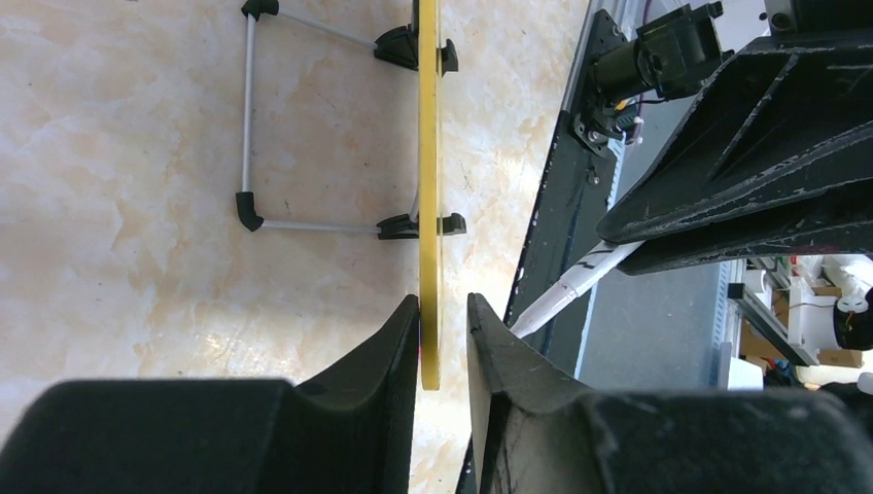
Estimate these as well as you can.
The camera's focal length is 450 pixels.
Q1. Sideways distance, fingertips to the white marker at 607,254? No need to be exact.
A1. right by 0.06 meters

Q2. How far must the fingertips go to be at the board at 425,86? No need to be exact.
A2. 0.07 meters

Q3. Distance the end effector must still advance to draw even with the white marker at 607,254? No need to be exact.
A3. 0.02 meters

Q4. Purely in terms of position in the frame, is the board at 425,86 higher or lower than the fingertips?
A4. higher

